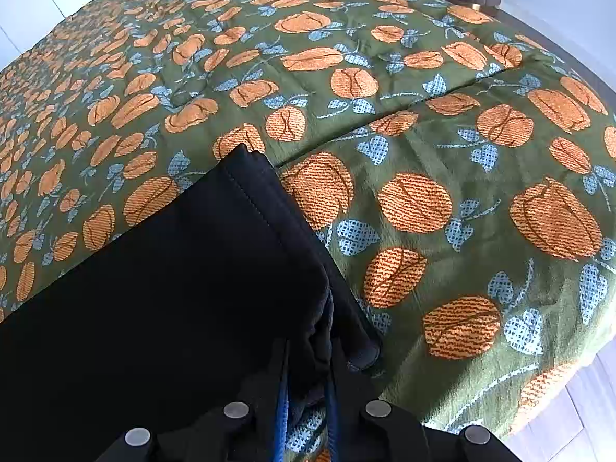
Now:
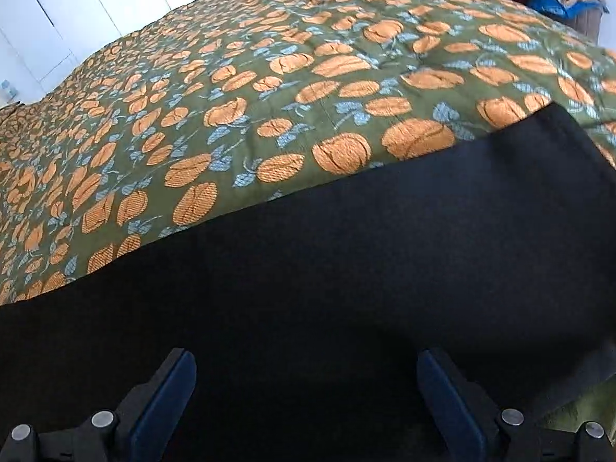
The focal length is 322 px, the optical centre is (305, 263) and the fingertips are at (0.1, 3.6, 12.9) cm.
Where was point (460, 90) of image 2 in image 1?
[207, 124]
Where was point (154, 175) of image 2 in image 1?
[8, 250]
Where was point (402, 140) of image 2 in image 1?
[136, 207]
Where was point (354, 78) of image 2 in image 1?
[131, 129]
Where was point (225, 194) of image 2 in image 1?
[37, 274]
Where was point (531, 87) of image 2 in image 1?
[283, 99]
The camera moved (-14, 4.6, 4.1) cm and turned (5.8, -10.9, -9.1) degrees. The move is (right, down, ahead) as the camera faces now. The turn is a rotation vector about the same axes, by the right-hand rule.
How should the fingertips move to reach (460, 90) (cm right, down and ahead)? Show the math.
In image 1: (207, 124)
Lens distortion: too large to triangulate
Depth ~ 20.8 cm
Right of the camera ~ 12.3 cm
Down from the camera ~ -13.9 cm
Offset = (right, down, depth) - fingertips = (12.3, -13.9, 20.8) - (0.1, 3.6, 12.9) = (12.2, -17.5, 7.9) cm
Between the fingers? no
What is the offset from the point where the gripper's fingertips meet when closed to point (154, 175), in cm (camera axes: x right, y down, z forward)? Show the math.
In image 1: (8, 250)
Lens distortion: too large to triangulate
Depth ~ 27.0 cm
Right of the camera ~ -14.2 cm
Down from the camera ~ -8.3 cm
Offset = (right, down, depth) - fingertips = (-14.2, -8.3, 27.0) - (0.1, 3.6, 12.9) = (-14.3, -11.9, 14.1) cm
Between the fingers? no
